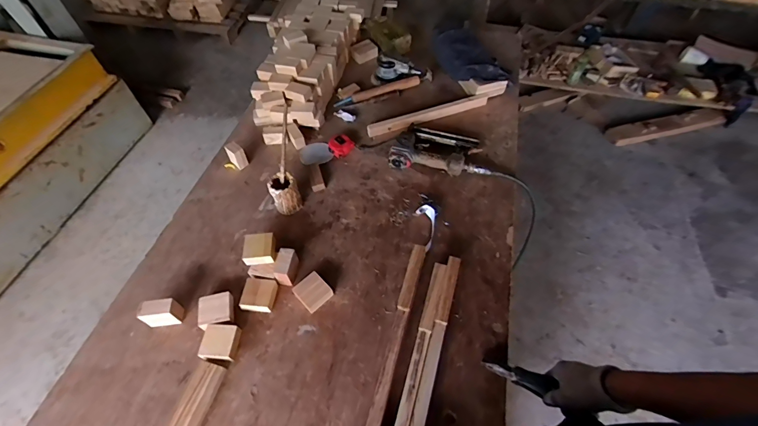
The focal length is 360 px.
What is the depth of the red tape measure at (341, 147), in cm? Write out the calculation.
Endpoints: (333, 155), (354, 142)
Physical size ≈ 7.0 cm
Size in the image = √((354 - 333)² + (155 - 142)²) = 25 px
Depth = focal length × physical size / size in the image = 360 × 7.0 / 25 = 100.8 cm
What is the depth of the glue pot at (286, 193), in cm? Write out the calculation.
Endpoints: (276, 173), (294, 213)
Physical size ≈ 10.9 cm
Size in the image = √((294 - 276)² + (213 - 173)²) = 44 px
Depth = focal length × physical size / size in the image = 360 × 10.9 / 44 = 89.2 cm
